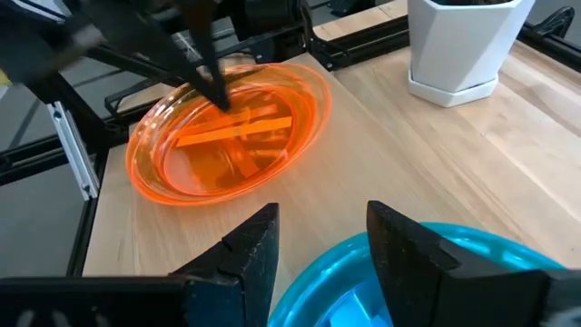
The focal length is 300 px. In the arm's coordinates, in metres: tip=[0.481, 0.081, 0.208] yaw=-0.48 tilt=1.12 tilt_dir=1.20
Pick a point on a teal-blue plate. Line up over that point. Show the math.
Teal-blue plate: at (350, 283)
Spot straight below the gripper: (339, 266)
Gap right in the image: about 0.004 m
Gap up in the image: about -0.006 m
Image right, in the arm's axes = (cos(yaw), sin(yaw)) = (cos(-0.48), sin(-0.48)) = (0.887, -0.462)
Image up, in the arm's axes = (-sin(yaw), cos(yaw)) = (0.462, 0.887)
Move = gap right * image right + gap up * image up = 0.004 * (0.887, -0.462) + (-0.006) * (0.462, 0.887) = (0.001, -0.007) m
New position = tip + move = (0.481, 0.081) + (0.001, -0.007) = (0.482, 0.074) m
Distance to move = sqrt(0.001^2 + (-0.007)^2) = 0.007 m
Lined up to begin with (within 0.02 m)? 0.007 < 0.02, so yes
